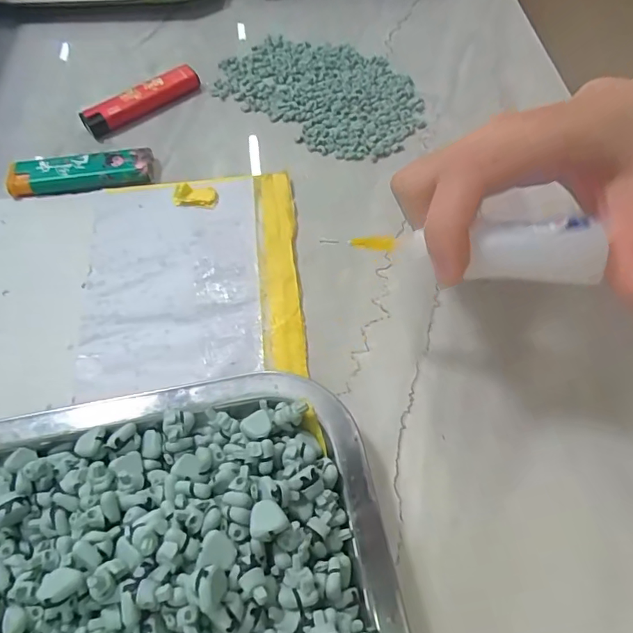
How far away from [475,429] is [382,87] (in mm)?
233

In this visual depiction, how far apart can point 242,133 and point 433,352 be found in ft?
0.610

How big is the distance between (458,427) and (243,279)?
128 millimetres

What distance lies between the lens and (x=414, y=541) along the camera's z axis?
198 millimetres

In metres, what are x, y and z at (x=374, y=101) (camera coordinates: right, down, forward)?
(0.038, -0.142, 0.322)

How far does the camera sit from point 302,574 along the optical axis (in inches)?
6.25

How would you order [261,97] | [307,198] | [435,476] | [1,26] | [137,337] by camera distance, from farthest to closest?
[1,26] > [261,97] > [307,198] > [137,337] > [435,476]

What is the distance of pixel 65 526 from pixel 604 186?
0.237 metres

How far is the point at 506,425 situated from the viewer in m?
0.218

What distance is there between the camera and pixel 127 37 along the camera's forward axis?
14.65 inches

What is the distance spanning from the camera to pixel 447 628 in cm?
18.5

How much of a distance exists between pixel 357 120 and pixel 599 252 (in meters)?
0.194

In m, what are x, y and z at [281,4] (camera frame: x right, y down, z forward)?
(-0.028, -0.244, 0.383)

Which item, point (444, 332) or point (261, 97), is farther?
point (261, 97)

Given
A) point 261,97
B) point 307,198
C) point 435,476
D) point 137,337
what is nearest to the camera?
point 435,476

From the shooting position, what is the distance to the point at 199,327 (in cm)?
24.2

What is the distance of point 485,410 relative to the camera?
0.729 feet

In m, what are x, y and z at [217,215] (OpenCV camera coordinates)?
(-0.055, -0.056, 0.274)

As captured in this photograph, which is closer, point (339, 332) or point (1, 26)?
point (339, 332)

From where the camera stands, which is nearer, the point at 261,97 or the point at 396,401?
the point at 396,401

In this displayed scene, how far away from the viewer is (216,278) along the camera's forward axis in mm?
255

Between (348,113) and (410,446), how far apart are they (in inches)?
8.48

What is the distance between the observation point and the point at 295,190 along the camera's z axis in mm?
287
